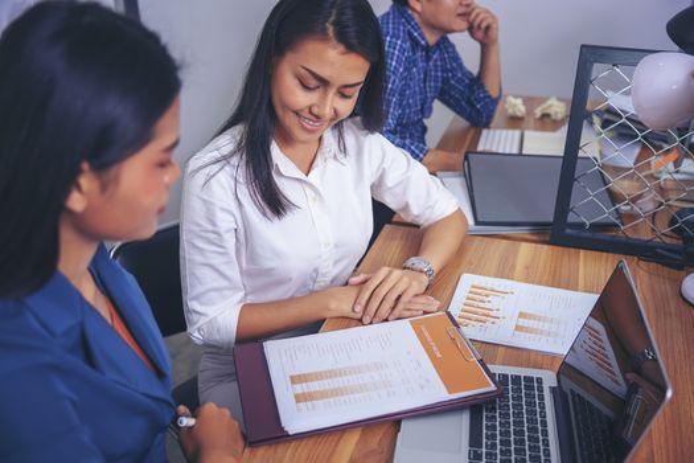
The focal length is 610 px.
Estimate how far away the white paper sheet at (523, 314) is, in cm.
106.8
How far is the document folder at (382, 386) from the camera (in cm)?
82.7
